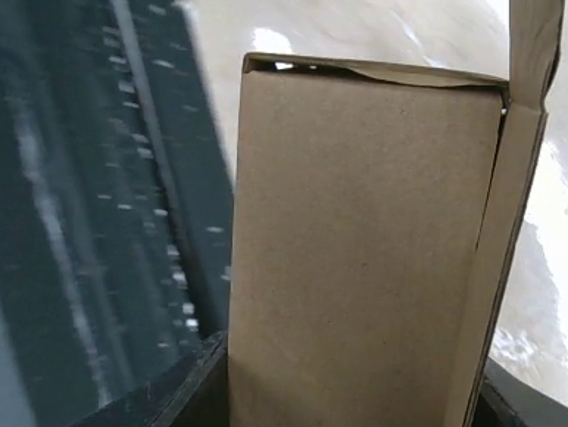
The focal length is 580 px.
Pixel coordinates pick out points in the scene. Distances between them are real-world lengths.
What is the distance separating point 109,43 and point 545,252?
0.244 meters

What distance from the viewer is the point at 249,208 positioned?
116 mm

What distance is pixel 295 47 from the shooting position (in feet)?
0.964

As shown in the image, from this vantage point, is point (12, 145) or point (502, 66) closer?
point (502, 66)

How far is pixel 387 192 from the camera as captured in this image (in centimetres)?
10.8

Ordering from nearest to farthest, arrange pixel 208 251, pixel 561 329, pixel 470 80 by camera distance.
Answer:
pixel 470 80
pixel 561 329
pixel 208 251

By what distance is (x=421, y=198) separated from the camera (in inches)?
4.18

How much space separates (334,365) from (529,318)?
0.187 meters

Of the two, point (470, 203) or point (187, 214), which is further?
point (187, 214)

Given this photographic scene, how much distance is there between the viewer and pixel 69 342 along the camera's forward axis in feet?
1.069

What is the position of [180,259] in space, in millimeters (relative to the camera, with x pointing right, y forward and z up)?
(-54, 312, -25)

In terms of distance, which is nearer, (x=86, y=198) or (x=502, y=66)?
(x=502, y=66)

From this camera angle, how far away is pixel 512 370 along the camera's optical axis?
0.270 meters

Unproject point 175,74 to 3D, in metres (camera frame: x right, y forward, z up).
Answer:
(-0.055, 0.312, 0.070)

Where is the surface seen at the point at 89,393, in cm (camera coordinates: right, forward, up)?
(-10.8, 32.4, -10.0)

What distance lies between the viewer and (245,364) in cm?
12.2

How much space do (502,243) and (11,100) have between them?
304 millimetres

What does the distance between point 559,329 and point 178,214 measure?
0.202 meters

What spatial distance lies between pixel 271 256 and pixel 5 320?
272 millimetres

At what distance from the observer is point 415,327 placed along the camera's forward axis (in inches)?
4.31

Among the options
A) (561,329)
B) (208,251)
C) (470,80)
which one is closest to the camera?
(470,80)

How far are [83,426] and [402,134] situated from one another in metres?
0.072

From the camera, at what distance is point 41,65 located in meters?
0.325
